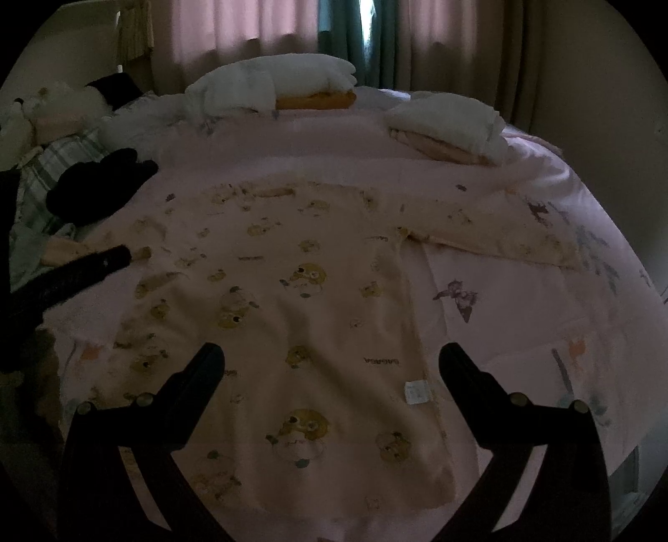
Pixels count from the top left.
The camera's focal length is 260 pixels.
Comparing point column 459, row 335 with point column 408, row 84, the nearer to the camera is point column 459, row 335.
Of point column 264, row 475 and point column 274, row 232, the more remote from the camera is point column 274, row 232.
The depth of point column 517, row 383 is 18 centimeters.
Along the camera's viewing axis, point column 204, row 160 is 57 centimeters out.
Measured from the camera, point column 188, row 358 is 20 centimeters away.
